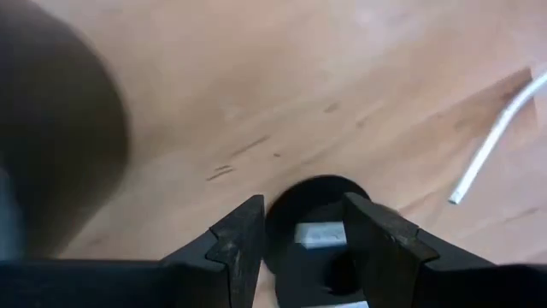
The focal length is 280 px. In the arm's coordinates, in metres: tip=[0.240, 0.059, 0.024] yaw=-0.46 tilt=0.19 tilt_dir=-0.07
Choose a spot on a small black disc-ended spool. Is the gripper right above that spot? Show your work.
Small black disc-ended spool: pixel (316, 278)
Going straight down, the gripper lands at: (283, 174)
Gap right in the image ≈ 0.019 m
Gap up in the image ≈ -0.062 m
Image right, in the arm's axes = (cos(yaw), sin(yaw)) = (cos(-0.46), sin(-0.46)) = (0.896, -0.444)
Image up, in the arm's axes = (-sin(yaw), cos(yaw)) = (0.444, 0.896)
Move = gap right × image right + gap up × image up = 0.019 × (0.896, -0.444) + (-0.062) × (0.444, 0.896) = (-0.011, -0.064) m
New position = tip + move = (0.240, 0.059) + (-0.011, -0.064) = (0.229, -0.005) m
Distance to move = √((-0.011)² + (-0.064)²) = 0.065 m
Lined up (within 0.02 m)? 0.065 ≥ 0.02, so no
